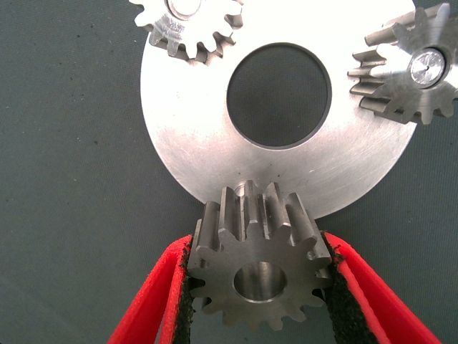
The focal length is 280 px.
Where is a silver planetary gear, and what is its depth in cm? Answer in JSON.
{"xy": [260, 257], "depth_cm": 7.6}
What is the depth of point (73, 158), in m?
0.16
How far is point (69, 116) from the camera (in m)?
0.15
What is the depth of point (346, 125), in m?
0.14
